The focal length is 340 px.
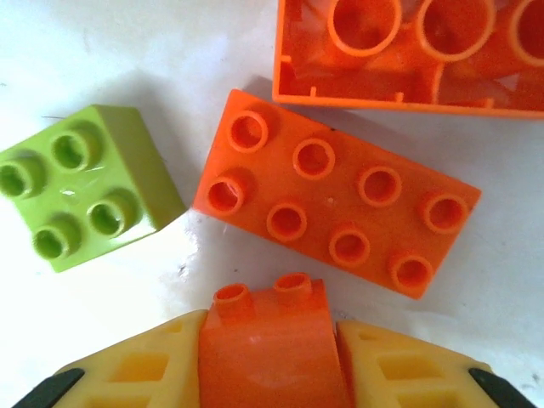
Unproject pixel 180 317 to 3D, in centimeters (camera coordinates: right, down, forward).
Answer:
(-2.5, 3.0, 9.0)

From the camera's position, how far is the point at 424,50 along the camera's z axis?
6.1 cm

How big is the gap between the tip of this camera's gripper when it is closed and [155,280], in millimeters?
40

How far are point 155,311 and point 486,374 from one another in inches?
3.49

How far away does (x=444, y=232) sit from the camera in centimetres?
7.6

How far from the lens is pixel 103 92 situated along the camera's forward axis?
0.295 feet

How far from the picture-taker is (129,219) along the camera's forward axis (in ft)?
0.245

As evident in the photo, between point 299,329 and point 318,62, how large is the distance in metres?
0.059

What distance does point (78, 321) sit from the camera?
0.109 m

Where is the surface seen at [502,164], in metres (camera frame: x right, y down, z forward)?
(0.059, -0.011, 0.084)

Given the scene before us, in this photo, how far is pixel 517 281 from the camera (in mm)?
91

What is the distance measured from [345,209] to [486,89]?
0.039m

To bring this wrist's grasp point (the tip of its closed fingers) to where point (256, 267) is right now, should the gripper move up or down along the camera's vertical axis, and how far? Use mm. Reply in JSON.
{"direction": "up", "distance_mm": 18}

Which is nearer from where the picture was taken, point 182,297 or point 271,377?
point 271,377

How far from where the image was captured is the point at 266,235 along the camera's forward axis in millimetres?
83

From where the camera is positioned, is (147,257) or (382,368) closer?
(382,368)

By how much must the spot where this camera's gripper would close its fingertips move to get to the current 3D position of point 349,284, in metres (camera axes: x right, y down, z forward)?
(0.022, -0.013, 0.003)

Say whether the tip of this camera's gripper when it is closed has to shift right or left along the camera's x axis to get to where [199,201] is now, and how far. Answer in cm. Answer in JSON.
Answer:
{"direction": "left", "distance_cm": 1.9}

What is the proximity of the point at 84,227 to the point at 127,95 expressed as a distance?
3.7cm

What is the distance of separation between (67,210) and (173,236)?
2.9 cm

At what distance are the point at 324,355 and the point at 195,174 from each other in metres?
0.056

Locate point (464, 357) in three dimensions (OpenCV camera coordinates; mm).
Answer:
(39, 31, 68)

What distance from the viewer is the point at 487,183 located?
3.37 inches

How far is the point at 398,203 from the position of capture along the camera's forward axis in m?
0.078

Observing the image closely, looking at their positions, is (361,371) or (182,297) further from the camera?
(182,297)
